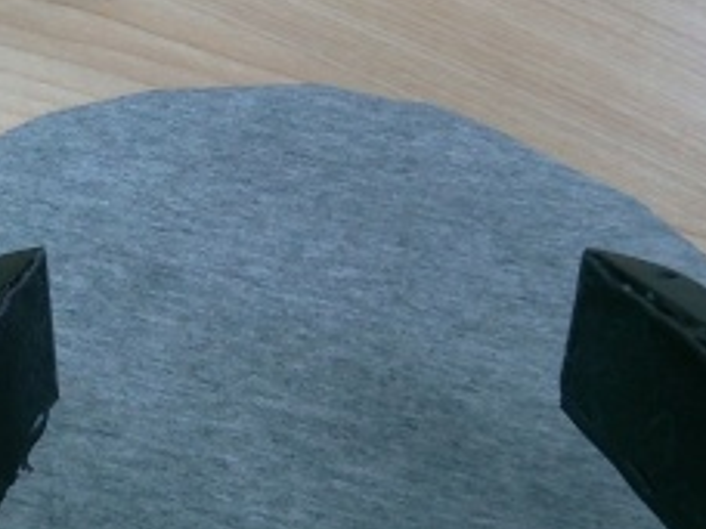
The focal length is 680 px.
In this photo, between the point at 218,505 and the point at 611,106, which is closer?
the point at 218,505

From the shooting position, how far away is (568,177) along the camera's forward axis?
154mm

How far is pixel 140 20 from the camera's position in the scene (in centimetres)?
16.2

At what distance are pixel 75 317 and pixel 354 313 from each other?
0.06m

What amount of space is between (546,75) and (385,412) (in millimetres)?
98

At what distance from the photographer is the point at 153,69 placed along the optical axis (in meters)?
0.16

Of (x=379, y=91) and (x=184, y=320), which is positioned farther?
(x=379, y=91)

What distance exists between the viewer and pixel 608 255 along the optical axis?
9.4 centimetres

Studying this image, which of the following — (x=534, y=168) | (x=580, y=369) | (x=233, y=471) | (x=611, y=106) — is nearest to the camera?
(x=580, y=369)

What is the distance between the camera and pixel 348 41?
0.17 metres

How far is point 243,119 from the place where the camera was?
0.15 m

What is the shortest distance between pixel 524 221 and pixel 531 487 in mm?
54

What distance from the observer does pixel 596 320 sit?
0.09m

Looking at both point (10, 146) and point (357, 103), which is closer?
point (10, 146)

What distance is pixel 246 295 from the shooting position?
0.13 m

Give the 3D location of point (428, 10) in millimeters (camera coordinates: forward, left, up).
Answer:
(179, -19, 67)

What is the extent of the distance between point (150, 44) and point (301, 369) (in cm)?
9.0

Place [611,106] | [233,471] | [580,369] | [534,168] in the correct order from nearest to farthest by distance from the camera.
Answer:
[580,369], [233,471], [534,168], [611,106]

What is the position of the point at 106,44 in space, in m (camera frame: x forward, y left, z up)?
(0.157, 0.061, 0.054)

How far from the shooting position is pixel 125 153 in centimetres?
14.0

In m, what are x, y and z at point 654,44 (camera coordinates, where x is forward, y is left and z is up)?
(0.186, -0.078, 0.057)

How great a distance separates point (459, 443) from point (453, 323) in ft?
0.08

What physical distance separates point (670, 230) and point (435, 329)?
0.186 ft
